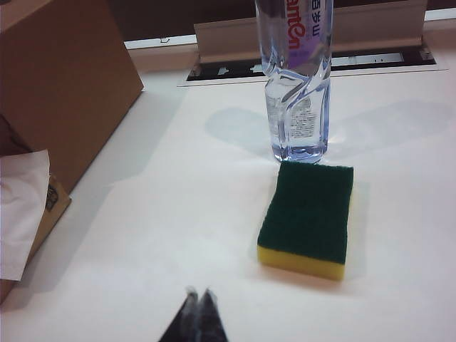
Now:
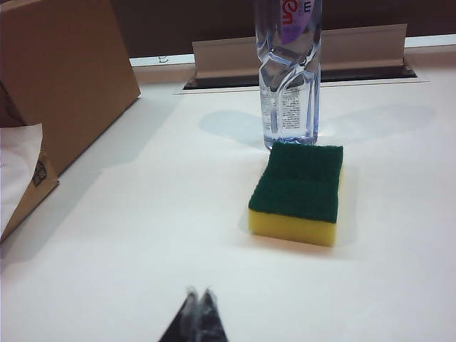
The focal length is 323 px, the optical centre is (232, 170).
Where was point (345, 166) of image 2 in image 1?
[356, 183]
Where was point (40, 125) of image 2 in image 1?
[46, 151]
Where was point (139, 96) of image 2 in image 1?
[142, 90]
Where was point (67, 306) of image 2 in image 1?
out of view
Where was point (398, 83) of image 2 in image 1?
[415, 72]
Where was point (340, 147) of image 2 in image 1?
[351, 169]
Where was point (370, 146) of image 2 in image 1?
[381, 156]
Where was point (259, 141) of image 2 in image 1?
[267, 149]
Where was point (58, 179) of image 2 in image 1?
[69, 196]
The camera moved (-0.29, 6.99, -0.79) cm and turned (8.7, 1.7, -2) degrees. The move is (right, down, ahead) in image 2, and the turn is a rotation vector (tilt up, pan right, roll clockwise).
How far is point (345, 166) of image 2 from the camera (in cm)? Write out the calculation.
Match in image 1: (356, 183)
Lens distortion: small
Without the rotation = (356, 183) rotated by (-8.7, -1.7, 2) degrees = (346, 237)
Shift in y = 237 - 166 = 71 px
Pixels from centre = 237 - 170 = 67 px
Depth = (focal length * move down - pixels from centre * move ahead) / shift = (323 * 6.99 - 67 * (-0.79)) / 71 = (2257.77 - (-52.93)) / 71 = 2310.7 / 71 = 32.5 cm
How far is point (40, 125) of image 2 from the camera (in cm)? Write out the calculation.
Match in image 1: (46, 151)
Lens distortion: small
Without the rotation = (46, 151) rotated by (-8.7, -1.7, 2) degrees = (33, 193)
Shift in y = 193 - 125 = 68 px
Pixels from centre = 193 - 170 = 23 px
Depth = (focal length * move down - pixels from centre * move ahead) / shift = (323 * 6.99 - 23 * (-0.79)) / 68 = (2257.77 - (-18.17)) / 68 = 2275.94 / 68 = 33.5 cm
